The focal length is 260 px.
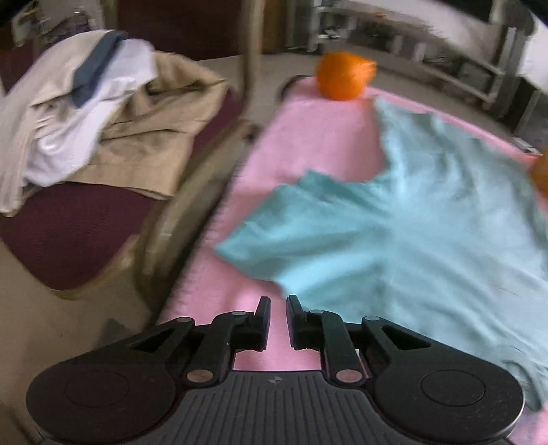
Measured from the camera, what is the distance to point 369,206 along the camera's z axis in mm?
239

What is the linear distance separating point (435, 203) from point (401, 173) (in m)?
0.057

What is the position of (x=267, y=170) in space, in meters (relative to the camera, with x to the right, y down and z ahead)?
(-0.010, -0.080, 0.278)

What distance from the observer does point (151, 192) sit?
201mm

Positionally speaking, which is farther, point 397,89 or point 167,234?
point 397,89

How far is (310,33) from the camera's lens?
1.530 metres

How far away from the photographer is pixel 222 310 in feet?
0.614

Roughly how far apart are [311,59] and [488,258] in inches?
81.68

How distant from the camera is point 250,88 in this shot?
35.3 centimetres

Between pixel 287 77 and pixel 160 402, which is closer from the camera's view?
pixel 160 402

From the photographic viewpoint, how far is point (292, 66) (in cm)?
153.2

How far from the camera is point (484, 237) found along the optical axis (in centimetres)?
23.4

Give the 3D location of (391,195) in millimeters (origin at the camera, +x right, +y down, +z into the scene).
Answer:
(125, -50, 255)

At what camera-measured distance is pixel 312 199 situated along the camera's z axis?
0.767 ft

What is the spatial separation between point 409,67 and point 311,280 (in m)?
2.319

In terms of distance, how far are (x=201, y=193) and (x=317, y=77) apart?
29.8 centimetres

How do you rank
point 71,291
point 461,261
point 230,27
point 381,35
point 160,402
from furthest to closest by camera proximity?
point 381,35 → point 230,27 → point 461,261 → point 71,291 → point 160,402

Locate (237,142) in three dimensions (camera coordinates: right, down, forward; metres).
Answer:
(-0.051, -0.128, 0.309)

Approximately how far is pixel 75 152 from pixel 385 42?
224.0 cm

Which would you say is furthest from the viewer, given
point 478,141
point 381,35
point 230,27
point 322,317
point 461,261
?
point 381,35

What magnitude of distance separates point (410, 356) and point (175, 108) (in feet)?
0.978

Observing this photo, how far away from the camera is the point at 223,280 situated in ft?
0.663

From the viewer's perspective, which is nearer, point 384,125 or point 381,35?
point 384,125
